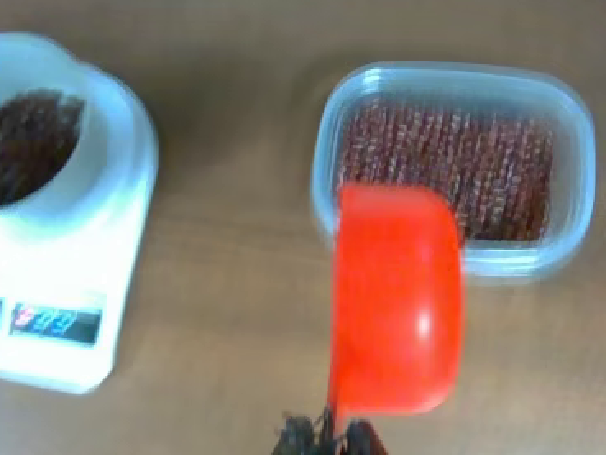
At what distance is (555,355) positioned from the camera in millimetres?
339

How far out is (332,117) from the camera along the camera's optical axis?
328mm

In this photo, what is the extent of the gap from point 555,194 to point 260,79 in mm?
239

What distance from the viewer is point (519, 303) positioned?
0.351 meters

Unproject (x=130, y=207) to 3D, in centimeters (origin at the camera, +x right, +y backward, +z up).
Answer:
(-12.1, -38.5, 1.3)

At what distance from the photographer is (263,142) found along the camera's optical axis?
1.355ft

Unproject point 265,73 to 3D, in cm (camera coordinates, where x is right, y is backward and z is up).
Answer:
(-2.9, -43.1, 12.2)

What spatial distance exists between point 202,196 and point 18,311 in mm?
149

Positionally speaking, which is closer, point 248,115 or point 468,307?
point 468,307

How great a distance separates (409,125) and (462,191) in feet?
0.180

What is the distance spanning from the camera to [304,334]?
0.366m

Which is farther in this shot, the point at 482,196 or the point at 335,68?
the point at 335,68

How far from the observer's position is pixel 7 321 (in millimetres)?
380

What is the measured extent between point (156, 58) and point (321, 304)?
245 mm

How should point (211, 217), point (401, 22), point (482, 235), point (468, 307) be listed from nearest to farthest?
point (482, 235), point (468, 307), point (211, 217), point (401, 22)

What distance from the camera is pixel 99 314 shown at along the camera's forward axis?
14.57 inches

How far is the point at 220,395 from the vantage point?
363 mm
